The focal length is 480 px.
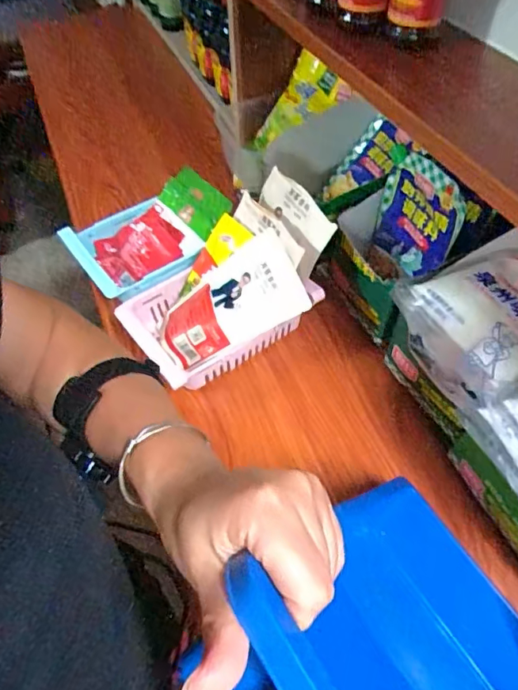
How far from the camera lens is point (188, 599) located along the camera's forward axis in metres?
0.503

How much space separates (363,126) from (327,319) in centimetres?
33.9

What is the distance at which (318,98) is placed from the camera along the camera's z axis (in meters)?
0.778

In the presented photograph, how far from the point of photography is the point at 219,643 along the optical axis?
0.167 meters

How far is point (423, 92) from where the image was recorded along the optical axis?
60.5cm

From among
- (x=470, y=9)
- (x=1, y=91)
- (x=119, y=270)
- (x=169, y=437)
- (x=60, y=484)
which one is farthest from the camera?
(x=1, y=91)

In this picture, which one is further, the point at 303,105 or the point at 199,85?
the point at 199,85

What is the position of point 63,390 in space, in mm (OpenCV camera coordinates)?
(-128, 30, 318)

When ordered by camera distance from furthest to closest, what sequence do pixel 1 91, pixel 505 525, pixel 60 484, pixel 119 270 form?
pixel 1 91
pixel 60 484
pixel 119 270
pixel 505 525

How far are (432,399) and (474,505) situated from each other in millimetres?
123

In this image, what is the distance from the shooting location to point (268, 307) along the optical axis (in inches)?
22.43

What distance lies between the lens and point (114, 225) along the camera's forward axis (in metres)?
0.748

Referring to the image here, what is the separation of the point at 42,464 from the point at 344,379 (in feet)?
2.380

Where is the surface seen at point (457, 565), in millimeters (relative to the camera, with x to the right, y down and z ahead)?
(190, 212, 463)

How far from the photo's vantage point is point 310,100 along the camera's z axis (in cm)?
78.9

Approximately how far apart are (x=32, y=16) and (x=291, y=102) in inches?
52.05

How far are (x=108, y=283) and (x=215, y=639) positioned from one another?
0.565m

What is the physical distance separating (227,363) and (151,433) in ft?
1.107

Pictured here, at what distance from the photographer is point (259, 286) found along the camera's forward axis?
0.585m

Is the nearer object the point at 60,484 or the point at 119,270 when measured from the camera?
the point at 119,270

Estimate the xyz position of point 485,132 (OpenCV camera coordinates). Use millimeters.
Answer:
(267, -251, 569)

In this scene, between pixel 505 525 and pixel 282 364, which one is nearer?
pixel 505 525

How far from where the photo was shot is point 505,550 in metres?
0.513
